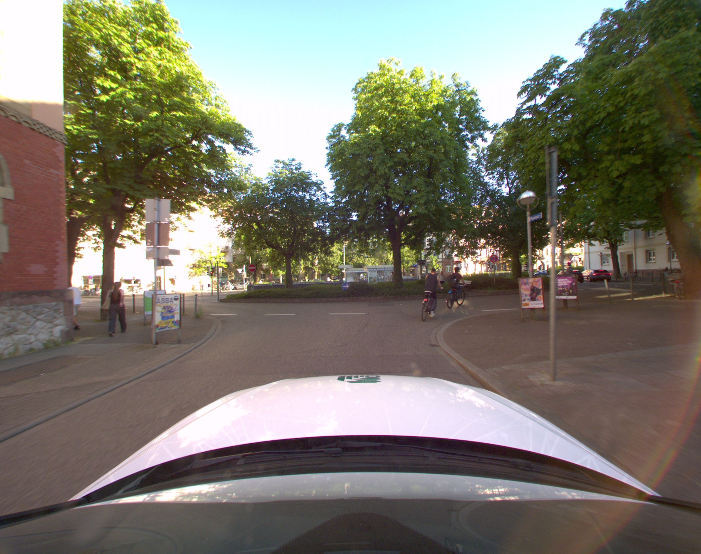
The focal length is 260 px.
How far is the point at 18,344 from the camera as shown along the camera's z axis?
5.74 metres

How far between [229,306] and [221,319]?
6.52 meters

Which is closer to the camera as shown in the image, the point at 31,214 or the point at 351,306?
the point at 31,214

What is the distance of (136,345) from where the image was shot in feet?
21.3

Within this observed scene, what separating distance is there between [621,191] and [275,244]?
20531mm

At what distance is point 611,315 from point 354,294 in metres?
12.6

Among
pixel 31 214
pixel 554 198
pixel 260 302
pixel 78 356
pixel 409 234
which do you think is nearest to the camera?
pixel 554 198

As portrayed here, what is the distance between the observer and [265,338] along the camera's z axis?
6.81m

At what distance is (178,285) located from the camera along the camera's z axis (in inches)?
1837

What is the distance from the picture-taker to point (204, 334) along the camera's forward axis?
785cm

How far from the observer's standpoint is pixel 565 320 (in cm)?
714

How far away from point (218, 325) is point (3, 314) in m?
4.79

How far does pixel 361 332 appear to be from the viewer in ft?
23.6

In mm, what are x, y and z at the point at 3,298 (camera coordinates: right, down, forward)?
(-7405, 478, 5527)

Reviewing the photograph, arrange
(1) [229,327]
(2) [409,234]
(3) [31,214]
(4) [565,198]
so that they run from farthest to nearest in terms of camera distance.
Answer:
(2) [409,234] → (4) [565,198] → (1) [229,327] → (3) [31,214]

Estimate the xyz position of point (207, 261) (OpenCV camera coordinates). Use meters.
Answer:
(-27.54, -2.62, 48.74)

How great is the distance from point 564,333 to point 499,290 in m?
13.0

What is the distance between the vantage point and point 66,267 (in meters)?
6.80

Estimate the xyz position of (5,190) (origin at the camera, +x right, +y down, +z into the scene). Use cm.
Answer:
(-752, -181, 564)

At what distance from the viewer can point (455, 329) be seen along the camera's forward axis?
7003 millimetres

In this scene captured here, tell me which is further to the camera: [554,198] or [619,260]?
[619,260]

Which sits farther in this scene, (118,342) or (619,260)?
(619,260)

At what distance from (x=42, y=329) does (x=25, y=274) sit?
1.29m
